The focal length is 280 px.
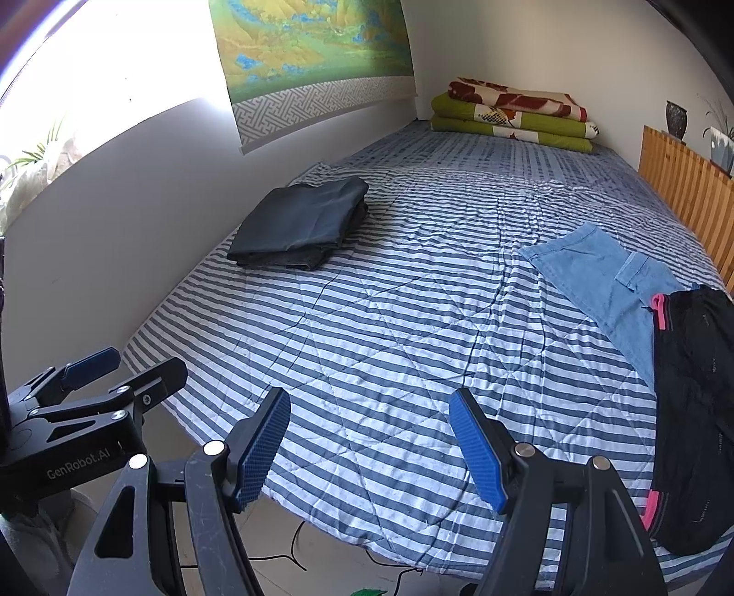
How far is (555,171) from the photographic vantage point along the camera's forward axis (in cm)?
75.3

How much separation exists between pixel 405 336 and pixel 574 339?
24.1cm

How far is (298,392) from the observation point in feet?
1.123

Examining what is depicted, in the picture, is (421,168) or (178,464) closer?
(178,464)

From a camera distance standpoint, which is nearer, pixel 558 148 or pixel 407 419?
pixel 407 419

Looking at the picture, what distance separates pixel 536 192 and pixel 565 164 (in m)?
0.490

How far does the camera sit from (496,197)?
0.608m

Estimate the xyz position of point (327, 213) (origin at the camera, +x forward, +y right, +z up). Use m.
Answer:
(0.546, -0.081, 0.209)

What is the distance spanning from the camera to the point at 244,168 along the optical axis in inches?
30.42

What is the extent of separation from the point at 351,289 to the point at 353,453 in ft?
0.869

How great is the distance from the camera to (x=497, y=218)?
53.7cm

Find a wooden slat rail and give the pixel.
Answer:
[688, 184]

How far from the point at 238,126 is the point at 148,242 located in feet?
1.548

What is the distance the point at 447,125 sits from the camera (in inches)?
51.96

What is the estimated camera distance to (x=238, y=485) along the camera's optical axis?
0.064 meters

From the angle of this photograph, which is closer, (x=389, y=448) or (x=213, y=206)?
(x=389, y=448)

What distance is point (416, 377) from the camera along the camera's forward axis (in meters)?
0.327

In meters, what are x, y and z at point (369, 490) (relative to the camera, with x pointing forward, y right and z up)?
(0.244, 0.003, -0.178)
